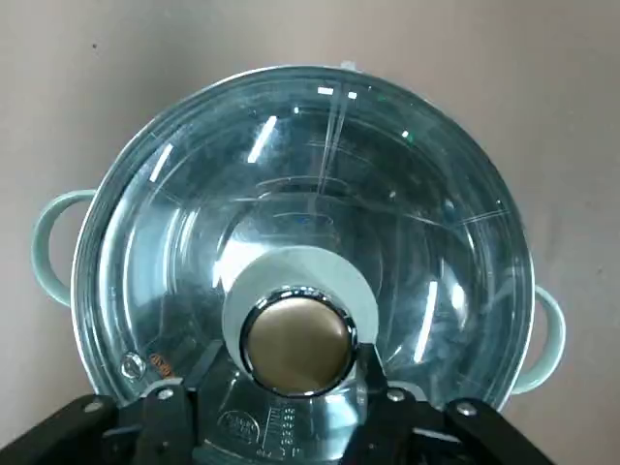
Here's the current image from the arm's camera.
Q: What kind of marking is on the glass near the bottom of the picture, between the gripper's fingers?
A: Small embossed-looking lettering
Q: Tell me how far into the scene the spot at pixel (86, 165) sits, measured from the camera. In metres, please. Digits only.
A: 0.320
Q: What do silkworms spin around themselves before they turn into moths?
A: Silkworms spin cocoons of silk around themselves.
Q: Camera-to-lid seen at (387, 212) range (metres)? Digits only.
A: 0.203
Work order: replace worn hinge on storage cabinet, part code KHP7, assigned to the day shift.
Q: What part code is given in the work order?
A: The part code is KHP7.
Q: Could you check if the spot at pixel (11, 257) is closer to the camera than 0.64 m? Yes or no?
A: Yes
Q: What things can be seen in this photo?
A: A pot, a glass lid with a knob, and black gripper fingers
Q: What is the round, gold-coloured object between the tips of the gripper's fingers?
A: It is the knob of a glass lid.
